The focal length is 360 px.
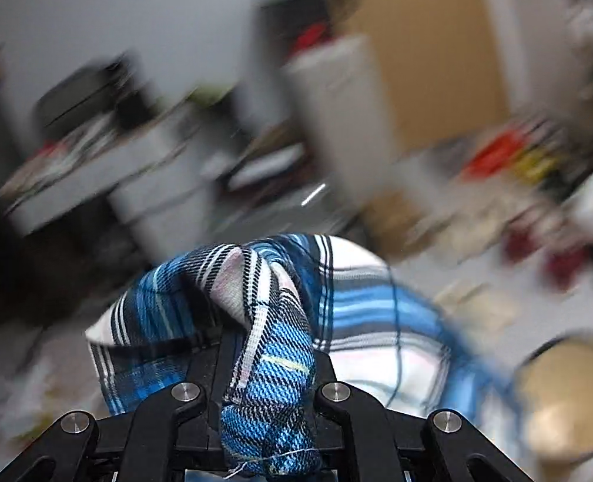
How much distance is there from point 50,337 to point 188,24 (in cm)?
171.3

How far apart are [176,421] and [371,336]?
7.9 cm

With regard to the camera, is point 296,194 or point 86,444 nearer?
point 86,444

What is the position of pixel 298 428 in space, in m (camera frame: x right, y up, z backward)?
(0.001, -0.045, -0.078)

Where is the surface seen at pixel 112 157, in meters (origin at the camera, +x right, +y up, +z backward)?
(-0.700, 0.319, -1.231)

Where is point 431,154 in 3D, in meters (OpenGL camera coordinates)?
(0.675, 0.417, -1.677)

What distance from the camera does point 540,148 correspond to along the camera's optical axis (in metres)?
1.180

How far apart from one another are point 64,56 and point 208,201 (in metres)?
1.072

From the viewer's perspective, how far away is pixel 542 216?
3.043ft

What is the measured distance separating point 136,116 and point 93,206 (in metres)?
0.742

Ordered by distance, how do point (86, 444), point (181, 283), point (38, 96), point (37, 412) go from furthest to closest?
point (38, 96) > point (37, 412) > point (181, 283) > point (86, 444)

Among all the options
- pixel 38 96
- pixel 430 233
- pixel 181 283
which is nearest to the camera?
pixel 181 283

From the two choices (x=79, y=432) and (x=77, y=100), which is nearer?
(x=79, y=432)

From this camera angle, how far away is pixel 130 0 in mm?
1233

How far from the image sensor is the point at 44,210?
1292 mm

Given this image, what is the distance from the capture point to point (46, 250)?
1500mm

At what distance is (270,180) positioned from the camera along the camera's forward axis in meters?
1.113

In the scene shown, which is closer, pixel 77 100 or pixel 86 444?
pixel 86 444

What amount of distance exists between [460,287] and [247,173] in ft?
2.443

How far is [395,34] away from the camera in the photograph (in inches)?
56.53

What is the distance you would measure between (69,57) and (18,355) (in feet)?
5.321

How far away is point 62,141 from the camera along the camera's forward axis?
140.5 centimetres

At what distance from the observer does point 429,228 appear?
3.711 feet
